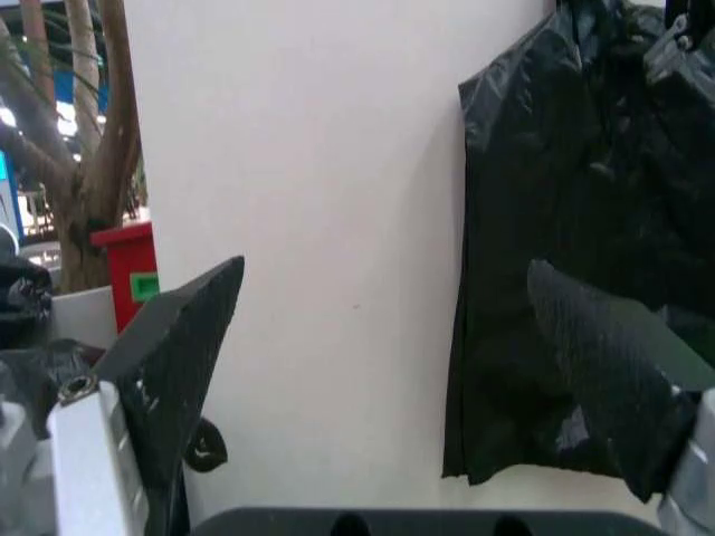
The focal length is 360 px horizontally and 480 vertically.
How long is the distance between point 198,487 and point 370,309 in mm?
329

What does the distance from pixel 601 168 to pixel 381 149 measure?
25.8 centimetres

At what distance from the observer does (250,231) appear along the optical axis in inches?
19.10

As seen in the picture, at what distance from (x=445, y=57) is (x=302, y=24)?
18.1 centimetres

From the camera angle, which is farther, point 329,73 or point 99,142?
point 99,142

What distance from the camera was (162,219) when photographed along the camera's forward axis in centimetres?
48.3

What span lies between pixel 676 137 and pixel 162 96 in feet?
2.009

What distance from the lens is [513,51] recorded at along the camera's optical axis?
414 mm

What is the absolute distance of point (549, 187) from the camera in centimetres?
41.7

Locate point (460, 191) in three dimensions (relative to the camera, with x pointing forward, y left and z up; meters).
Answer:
(0.476, -0.138, 0.078)

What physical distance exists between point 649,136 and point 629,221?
0.241 ft

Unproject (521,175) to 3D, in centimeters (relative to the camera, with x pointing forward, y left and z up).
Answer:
(41.0, -18.7, 8.1)

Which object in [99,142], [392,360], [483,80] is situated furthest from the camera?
[99,142]

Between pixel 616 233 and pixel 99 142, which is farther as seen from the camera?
pixel 99 142

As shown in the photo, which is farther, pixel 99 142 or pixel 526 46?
pixel 99 142

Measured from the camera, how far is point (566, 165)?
416 mm

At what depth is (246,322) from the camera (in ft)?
1.649

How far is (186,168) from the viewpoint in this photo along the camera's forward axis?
473mm

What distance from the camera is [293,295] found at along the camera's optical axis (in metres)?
0.498

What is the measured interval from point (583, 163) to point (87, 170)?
0.943 metres

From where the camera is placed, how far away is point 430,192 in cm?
47.7

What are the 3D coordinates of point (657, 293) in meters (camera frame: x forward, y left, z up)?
(0.437, -0.366, -0.020)

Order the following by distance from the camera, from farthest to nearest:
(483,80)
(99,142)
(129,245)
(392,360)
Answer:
(99,142) → (129,245) → (392,360) → (483,80)
